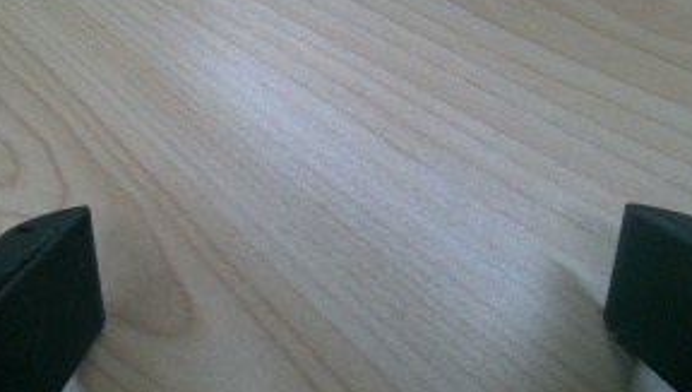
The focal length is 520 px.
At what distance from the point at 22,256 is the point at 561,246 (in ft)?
0.308

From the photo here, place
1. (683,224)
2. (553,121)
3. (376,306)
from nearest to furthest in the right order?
1. (683,224)
2. (376,306)
3. (553,121)

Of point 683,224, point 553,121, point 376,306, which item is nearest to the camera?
point 683,224

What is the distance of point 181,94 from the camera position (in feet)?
0.378

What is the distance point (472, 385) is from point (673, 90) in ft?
0.277

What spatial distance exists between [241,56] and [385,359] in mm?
75

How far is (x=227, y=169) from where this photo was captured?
108 millimetres

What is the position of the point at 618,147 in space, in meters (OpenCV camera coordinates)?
(0.058, -0.010, 0.117)

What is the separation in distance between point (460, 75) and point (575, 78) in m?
0.027

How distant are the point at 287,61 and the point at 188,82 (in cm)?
2.3

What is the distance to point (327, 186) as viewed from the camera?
108 millimetres

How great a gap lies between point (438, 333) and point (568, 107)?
2.39 inches

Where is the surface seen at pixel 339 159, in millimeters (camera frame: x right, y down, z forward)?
(-2, -8, 111)

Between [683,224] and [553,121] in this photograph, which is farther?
[553,121]

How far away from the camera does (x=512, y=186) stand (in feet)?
0.365

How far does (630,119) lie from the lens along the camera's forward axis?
121mm

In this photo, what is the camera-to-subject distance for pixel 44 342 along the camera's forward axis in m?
0.066

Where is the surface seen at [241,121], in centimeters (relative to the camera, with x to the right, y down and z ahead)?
(-2.3, -1.6, 11.3)

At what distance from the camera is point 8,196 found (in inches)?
3.99

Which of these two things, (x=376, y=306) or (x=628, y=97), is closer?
(x=376, y=306)

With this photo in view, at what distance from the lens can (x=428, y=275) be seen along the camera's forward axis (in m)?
0.101

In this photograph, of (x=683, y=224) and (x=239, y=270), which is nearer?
(x=683, y=224)

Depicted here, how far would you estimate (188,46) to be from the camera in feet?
0.398
